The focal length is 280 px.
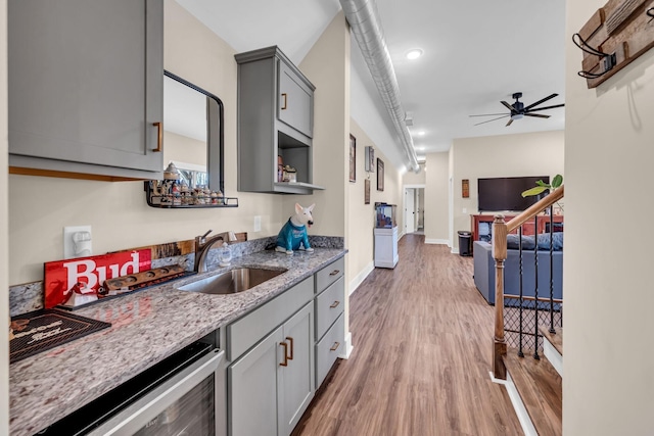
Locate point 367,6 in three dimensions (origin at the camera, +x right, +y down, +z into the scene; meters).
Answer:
(0.29, -1.52, 2.01)

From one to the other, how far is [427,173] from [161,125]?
9.11 metres

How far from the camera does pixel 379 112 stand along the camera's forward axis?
5.04 meters

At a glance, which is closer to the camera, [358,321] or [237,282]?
[237,282]

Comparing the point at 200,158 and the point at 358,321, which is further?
the point at 358,321

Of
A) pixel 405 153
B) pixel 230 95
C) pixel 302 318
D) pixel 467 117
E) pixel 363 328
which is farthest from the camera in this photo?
pixel 405 153

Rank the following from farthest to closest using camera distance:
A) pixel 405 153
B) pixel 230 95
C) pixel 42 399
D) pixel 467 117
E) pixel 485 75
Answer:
pixel 405 153, pixel 467 117, pixel 485 75, pixel 230 95, pixel 42 399

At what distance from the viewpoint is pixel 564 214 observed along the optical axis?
46.2 inches

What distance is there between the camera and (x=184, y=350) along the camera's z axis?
91 cm

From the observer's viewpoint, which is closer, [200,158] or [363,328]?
[200,158]

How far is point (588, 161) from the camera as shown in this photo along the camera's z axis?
0.97 meters

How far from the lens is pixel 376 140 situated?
19.6 feet

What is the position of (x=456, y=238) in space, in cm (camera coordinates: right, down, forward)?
(339, 54, 736)

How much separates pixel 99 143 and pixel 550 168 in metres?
8.32

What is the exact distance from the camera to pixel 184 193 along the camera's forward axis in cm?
153

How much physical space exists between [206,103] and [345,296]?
180cm

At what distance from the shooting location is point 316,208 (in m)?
2.42

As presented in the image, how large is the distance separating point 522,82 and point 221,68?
4.20m

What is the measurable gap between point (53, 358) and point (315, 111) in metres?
2.21

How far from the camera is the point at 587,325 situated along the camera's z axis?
0.98 meters

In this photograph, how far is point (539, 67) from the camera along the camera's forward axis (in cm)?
360

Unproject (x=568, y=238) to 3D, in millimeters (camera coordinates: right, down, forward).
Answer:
(967, 82, 1123)

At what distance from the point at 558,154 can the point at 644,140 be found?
7472 mm
